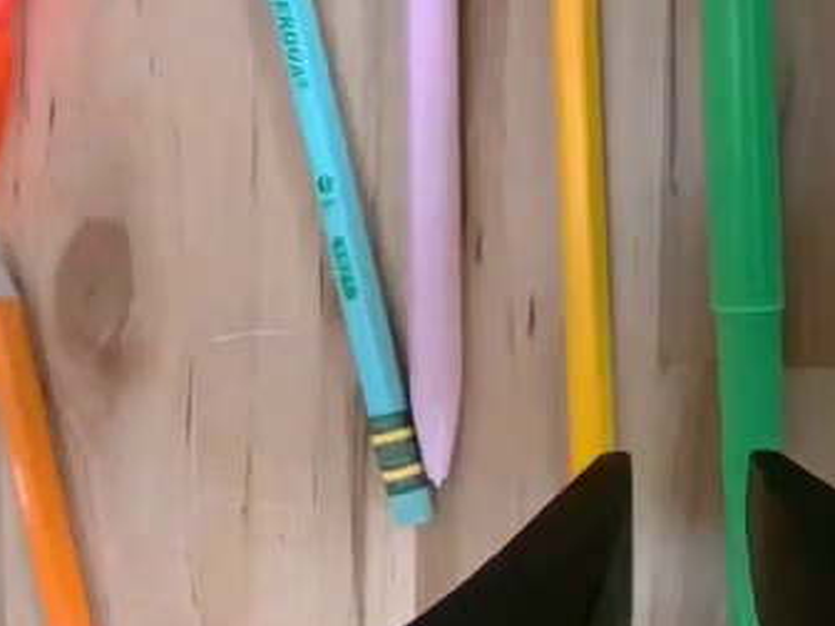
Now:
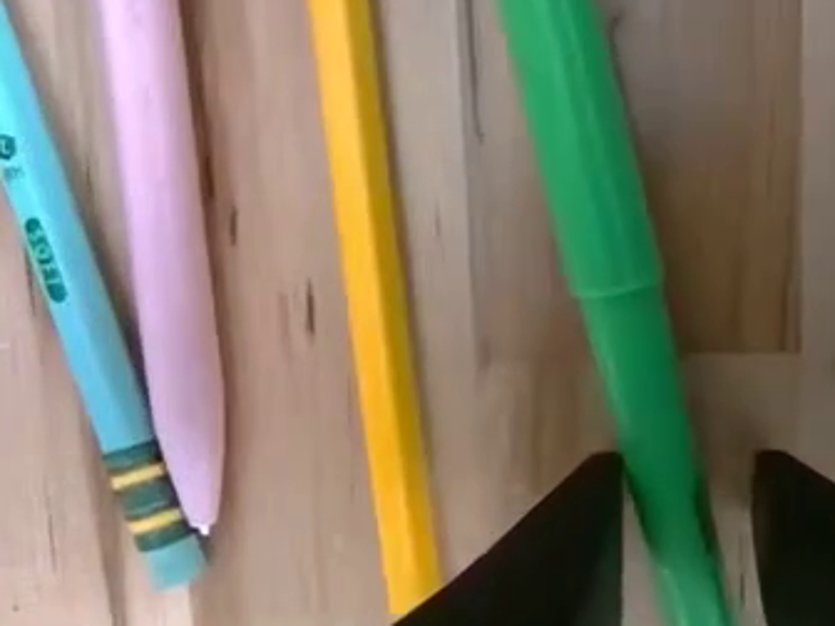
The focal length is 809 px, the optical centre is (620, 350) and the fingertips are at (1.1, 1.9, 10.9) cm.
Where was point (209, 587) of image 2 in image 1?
[432, 529]
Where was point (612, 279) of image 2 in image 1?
[746, 299]
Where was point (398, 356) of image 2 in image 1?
[601, 355]
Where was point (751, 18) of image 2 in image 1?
out of view
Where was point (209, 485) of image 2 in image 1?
[444, 448]
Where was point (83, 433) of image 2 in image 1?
[350, 404]
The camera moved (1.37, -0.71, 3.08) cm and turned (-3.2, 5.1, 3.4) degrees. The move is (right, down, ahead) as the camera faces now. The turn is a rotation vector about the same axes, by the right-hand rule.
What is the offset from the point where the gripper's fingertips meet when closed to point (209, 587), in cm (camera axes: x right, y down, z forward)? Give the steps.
Match in image 1: (432, 529)
Lens distortion: small
Corrected for the turn = (432, 529) rotated by (3.2, -5.1, -3.4) degrees = (367, 499)
Shift in x = 367 − 209 = 158 px
Pixels from centre = 367 − 620 = -253 px
Depth = (focal length × move right − pixels from centre × move ahead) ÷ shift = (809 × 1.37 − (-253) × 3.08) ÷ 158 = (1108.33 − (-779.24)) ÷ 158 = 1887.57 ÷ 158 = 11.9 cm
Right of the camera = (x − centre x) × depth ÷ focal length = (209 − 620) × 11.9 ÷ 809 = -6.0 cm
Down from the camera = (y − centre y) × depth ÷ focal length = (587 − 350) × 11.9 ÷ 809 = 3.5 cm
Offset = (right, down, depth) − fingertips = (-6.0, 3.5, 11.9) − (1.1, 1.9, 10.9) = (-7.1, 1.6, 1.0) cm
Is that point where the fingertips would close? no
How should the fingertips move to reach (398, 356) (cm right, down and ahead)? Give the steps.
Match in image 1: (601, 355)
Lens distortion: small
Corrected for the turn = (601, 355) rotated by (3.2, -5.1, -3.4) degrees = (528, 313)
Shift in x = 528 − 398 = 130 px
Pixels from centre = 528 − 620 = -92 px
Depth = (focal length × move right − pixels from centre × move ahead) ÷ shift = (809 × 1.37 − (-92) × 3.08) ÷ 130 = (1108.33 − (-283.36)) ÷ 130 = 1391.69 ÷ 130 = 10.7 cm
Right of the camera = (x − centre x) × depth ÷ focal length = (398 − 620) × 10.7 ÷ 809 = -2.9 cm
Down from the camera = (y − centre y) × depth ÷ focal length = (356 − 350) × 10.7 ÷ 809 = 0.1 cm
Offset = (right, down, depth) − fingertips = (-2.9, 0.1, 10.7) − (1.1, 1.9, 10.9) = (-4.0, -1.8, -0.2) cm
Is that point where the fingertips would close? maybe
